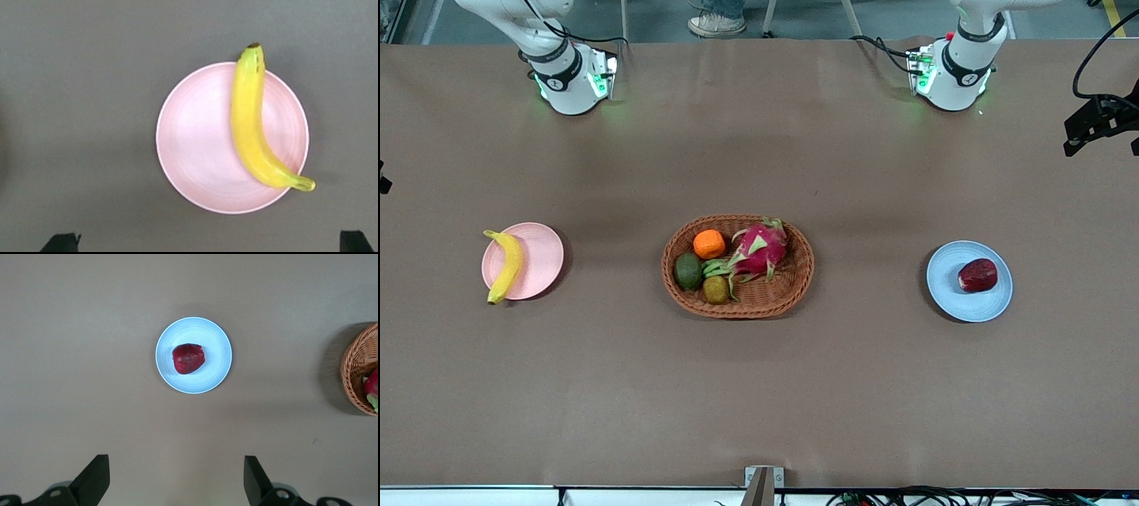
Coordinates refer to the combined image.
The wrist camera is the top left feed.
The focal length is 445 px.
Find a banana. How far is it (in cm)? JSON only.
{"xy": [259, 123], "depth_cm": 57.4}
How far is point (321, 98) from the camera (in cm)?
59.4
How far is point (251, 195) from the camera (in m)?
0.59
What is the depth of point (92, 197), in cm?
61.1
